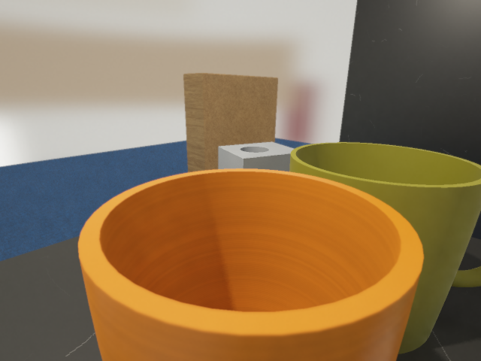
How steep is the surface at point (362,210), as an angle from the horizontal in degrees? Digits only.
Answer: 90
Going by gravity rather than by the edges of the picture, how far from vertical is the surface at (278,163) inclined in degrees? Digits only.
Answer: 0
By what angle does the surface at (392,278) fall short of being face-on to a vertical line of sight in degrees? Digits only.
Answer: 0
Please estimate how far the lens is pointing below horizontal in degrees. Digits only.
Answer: 18
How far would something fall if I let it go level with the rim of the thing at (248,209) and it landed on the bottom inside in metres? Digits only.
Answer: 0.086
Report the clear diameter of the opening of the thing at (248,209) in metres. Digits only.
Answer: 0.084
